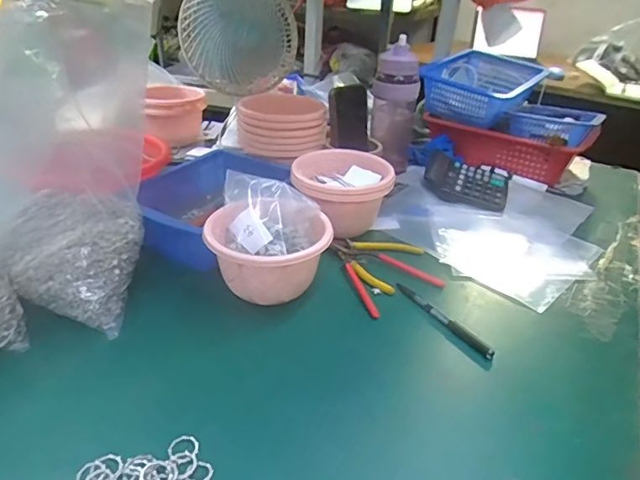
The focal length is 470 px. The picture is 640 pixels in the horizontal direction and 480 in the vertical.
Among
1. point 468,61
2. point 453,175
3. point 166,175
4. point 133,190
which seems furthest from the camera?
point 468,61

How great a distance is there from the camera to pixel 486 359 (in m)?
0.508

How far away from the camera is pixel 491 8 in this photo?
0.928m

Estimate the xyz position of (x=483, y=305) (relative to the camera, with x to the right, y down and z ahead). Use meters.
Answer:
(0.207, 0.083, 0.597)

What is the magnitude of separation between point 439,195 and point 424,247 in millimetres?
157

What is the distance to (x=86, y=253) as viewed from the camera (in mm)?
519

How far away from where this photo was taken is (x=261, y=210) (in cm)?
59.4

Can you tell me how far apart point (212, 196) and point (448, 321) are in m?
0.444

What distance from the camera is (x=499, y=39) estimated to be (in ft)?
3.560

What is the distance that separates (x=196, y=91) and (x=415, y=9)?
6.077ft

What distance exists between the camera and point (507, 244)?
2.397 feet

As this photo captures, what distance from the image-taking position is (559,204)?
0.867 m

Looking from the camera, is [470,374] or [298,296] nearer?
[470,374]

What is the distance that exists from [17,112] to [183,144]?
1.793 feet

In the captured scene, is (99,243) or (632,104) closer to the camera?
(99,243)

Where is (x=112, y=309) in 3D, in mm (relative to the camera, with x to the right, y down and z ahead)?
(-234, 78, 532)

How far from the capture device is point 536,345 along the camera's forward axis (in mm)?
533

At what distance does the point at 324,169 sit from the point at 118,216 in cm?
32.8

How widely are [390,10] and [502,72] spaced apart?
1398 millimetres

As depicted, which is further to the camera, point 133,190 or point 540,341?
point 133,190

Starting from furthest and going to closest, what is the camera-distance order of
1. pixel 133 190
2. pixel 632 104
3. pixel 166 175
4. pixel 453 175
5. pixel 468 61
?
pixel 632 104, pixel 468 61, pixel 453 175, pixel 166 175, pixel 133 190

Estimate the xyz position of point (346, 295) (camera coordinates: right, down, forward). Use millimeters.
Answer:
(33, 70, 588)

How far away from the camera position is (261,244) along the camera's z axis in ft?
1.898
